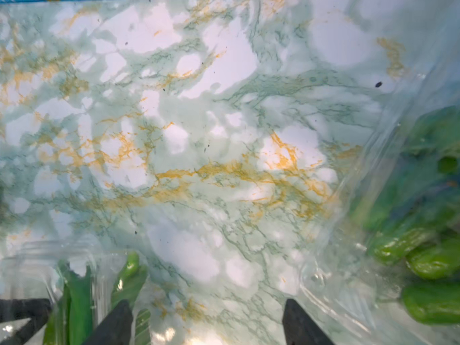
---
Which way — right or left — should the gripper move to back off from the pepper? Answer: Left.
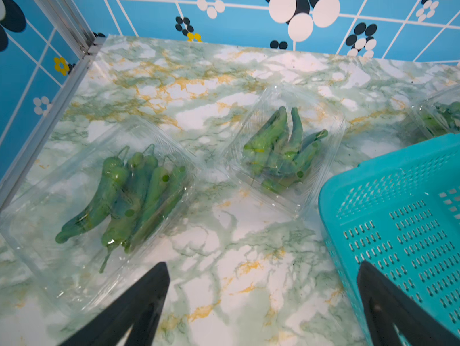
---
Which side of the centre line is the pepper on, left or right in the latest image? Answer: Left.
